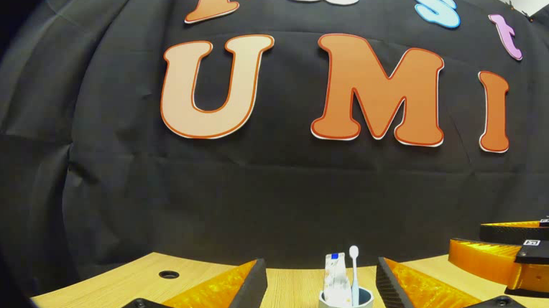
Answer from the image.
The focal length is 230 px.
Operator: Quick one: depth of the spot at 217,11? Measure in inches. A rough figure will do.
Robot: Approximately 22 inches.
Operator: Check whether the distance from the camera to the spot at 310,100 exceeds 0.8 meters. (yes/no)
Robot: No.
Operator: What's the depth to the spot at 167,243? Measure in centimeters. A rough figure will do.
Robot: Approximately 61 centimeters.
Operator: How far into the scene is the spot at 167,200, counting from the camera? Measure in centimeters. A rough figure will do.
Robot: Approximately 59 centimeters.
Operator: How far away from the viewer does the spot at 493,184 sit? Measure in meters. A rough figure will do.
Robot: Approximately 0.50 meters.
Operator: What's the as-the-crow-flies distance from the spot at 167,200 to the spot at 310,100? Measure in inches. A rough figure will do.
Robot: Approximately 19 inches.
